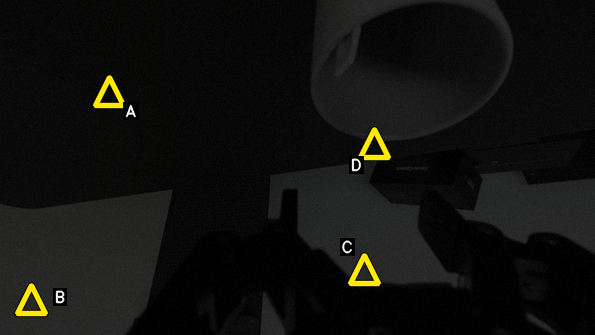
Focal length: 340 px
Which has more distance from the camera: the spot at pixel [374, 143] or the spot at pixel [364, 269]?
The spot at pixel [364, 269]
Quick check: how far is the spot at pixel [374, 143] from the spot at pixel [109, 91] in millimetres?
298 mm
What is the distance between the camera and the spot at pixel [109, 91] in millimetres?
346 mm
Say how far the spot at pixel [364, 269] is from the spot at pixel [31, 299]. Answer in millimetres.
978 mm
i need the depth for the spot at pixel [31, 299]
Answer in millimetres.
1009 mm
